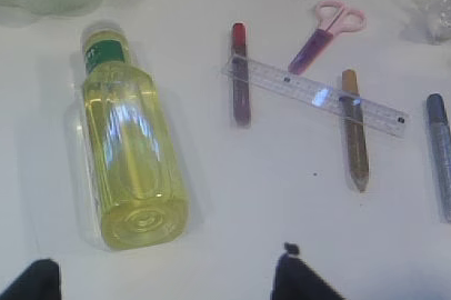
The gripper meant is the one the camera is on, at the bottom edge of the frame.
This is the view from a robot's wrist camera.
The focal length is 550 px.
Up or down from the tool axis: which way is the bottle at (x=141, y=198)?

down

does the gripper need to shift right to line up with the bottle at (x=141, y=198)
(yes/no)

no

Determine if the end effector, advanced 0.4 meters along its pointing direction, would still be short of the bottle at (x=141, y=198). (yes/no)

no

